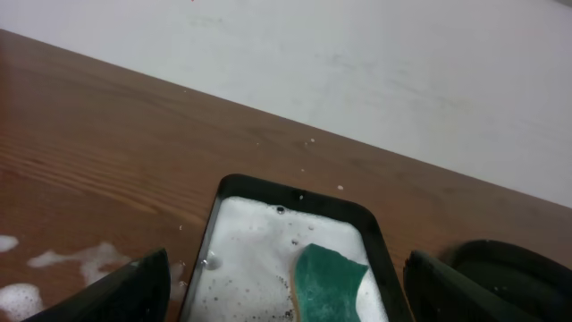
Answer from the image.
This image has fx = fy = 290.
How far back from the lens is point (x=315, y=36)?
53.0 cm
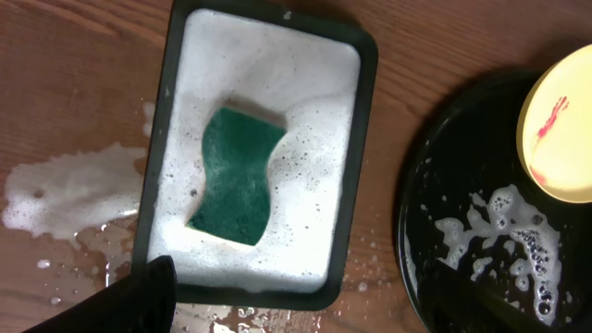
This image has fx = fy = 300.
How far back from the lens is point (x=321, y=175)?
30.1 cm
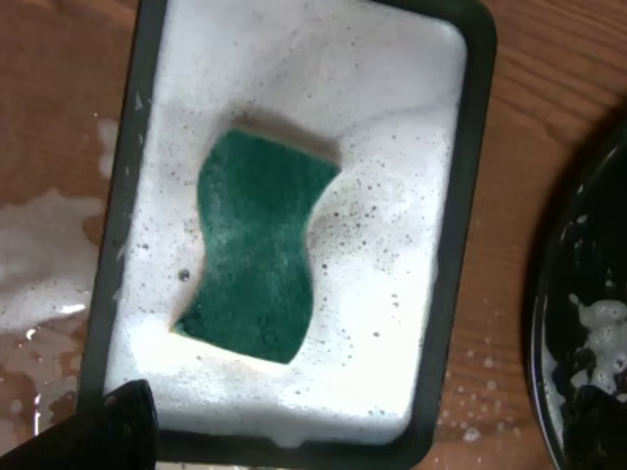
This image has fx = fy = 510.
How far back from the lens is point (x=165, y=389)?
28.5 cm
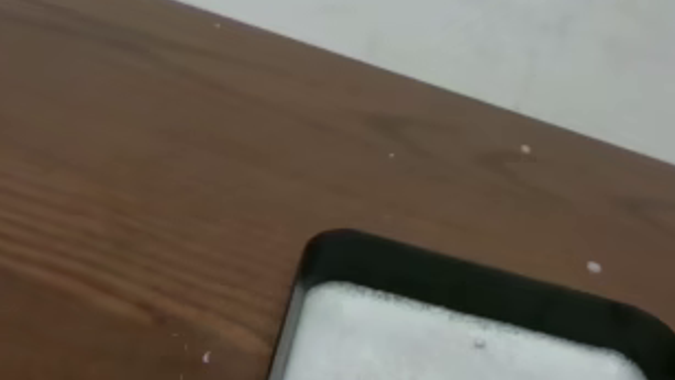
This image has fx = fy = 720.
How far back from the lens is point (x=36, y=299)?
32.0 cm
